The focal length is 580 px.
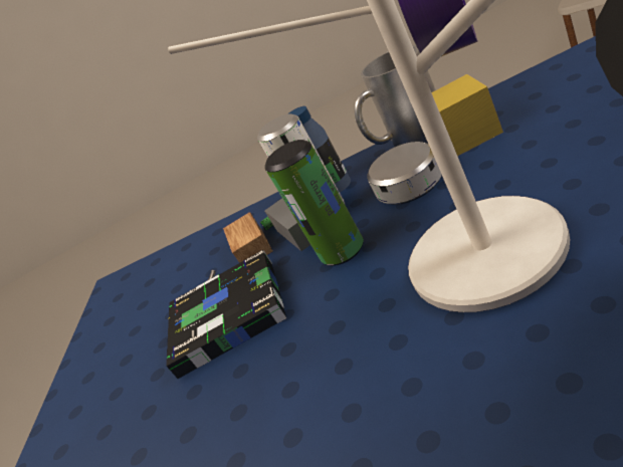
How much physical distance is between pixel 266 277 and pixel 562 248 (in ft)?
1.00

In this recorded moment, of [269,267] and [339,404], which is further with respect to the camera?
[269,267]

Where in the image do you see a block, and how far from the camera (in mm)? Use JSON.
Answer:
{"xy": [246, 238], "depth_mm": 710}

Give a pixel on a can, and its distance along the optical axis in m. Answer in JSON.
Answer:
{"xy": [404, 173], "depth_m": 0.640}

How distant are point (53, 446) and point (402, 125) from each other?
534mm

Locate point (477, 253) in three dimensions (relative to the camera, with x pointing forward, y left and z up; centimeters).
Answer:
(50.8, -14.7, -1.8)

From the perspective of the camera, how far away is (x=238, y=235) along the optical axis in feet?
2.38

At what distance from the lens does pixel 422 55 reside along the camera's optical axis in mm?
419

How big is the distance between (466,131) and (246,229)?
0.29 meters

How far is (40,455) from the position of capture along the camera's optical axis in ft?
2.00

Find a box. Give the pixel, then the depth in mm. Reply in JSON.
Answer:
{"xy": [222, 313], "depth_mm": 615}

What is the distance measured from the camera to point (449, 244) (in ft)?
1.76

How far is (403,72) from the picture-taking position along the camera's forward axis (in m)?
0.42

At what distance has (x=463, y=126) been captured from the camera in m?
0.67

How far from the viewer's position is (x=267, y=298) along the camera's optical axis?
1.957 feet

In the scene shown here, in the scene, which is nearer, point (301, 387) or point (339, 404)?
point (339, 404)

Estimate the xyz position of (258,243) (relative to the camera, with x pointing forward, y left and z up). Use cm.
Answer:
(70.5, 6.4, -1.2)

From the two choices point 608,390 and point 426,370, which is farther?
point 426,370

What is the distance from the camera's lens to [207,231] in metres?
0.85

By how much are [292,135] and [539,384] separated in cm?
37.3
